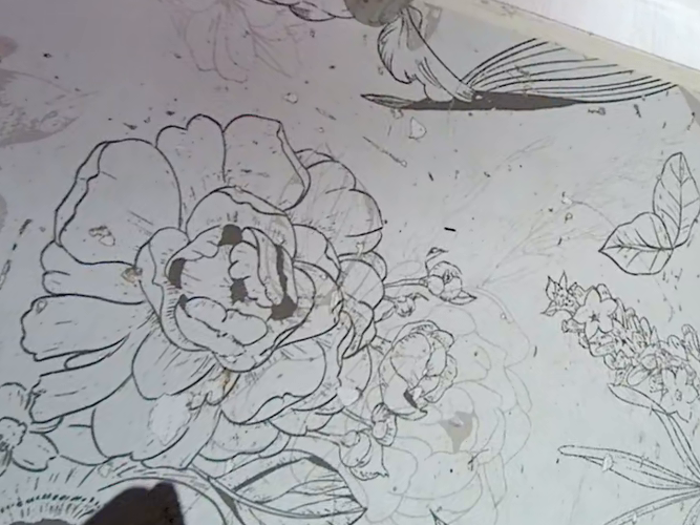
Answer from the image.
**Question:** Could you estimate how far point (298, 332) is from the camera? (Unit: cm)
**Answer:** 25.3

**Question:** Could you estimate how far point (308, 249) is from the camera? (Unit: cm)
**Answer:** 25.4

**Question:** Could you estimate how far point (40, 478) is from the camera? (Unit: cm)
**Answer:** 23.4

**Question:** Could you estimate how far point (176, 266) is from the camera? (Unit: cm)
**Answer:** 24.3

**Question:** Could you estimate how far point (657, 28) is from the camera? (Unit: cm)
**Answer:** 22.2

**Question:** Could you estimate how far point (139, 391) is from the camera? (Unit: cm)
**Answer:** 24.0

